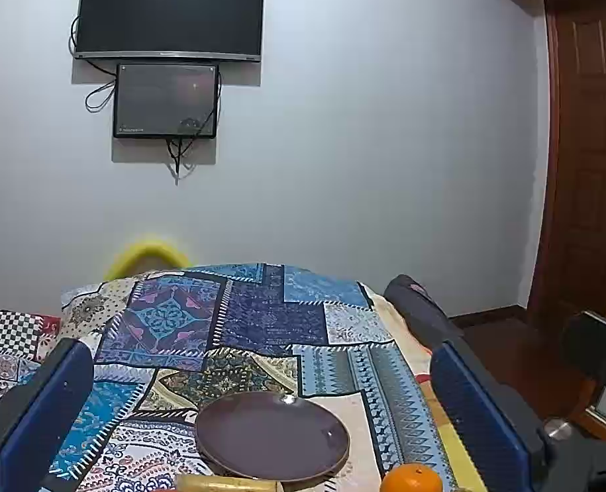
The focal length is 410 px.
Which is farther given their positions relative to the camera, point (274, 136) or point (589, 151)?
point (589, 151)

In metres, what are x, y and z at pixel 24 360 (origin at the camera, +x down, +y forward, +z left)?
(0.296, 0.809, 0.678)

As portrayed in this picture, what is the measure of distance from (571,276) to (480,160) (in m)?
0.848

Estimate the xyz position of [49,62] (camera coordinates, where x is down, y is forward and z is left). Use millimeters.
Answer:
(-724, 1263, 992)

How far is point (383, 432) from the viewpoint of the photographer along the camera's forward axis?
0.501m

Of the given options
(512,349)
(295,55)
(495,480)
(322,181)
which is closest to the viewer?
(495,480)

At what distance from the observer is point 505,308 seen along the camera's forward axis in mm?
2333

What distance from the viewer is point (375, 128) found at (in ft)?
5.809

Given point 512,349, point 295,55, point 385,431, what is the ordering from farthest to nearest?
point 512,349 > point 295,55 > point 385,431

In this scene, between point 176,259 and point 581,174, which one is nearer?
point 176,259

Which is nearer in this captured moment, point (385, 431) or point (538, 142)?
point (385, 431)

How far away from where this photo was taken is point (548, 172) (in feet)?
6.821

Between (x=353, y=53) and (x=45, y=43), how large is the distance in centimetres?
131.9

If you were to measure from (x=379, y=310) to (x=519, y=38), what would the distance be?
2048 mm

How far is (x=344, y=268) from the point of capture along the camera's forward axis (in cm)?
188.5

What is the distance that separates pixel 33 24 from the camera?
1195 millimetres

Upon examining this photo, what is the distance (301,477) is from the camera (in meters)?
0.398

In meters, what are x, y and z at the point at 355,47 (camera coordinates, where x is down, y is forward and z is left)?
(-0.876, 1.652, -0.251)

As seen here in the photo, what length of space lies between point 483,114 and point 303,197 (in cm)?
111.5

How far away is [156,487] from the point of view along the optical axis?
36.0cm

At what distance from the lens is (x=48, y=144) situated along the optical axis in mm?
1340

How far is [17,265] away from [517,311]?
108.01 inches

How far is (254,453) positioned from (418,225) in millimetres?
1680
